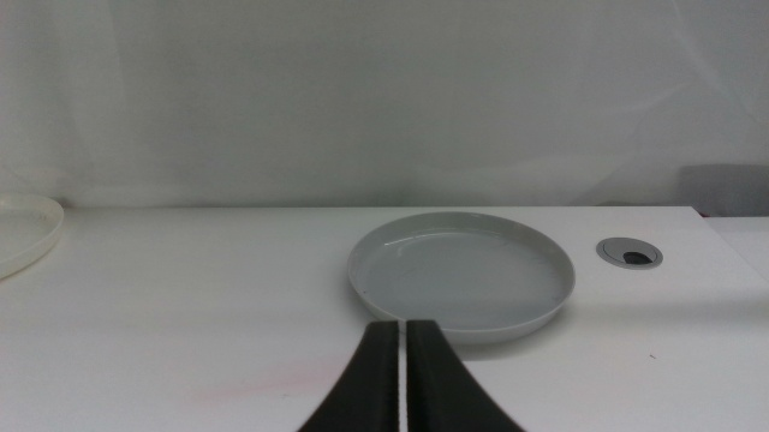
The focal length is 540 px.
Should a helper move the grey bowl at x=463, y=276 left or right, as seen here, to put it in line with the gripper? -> left
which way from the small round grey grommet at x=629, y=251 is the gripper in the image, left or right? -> left
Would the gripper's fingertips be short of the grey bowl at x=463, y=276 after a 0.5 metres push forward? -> no
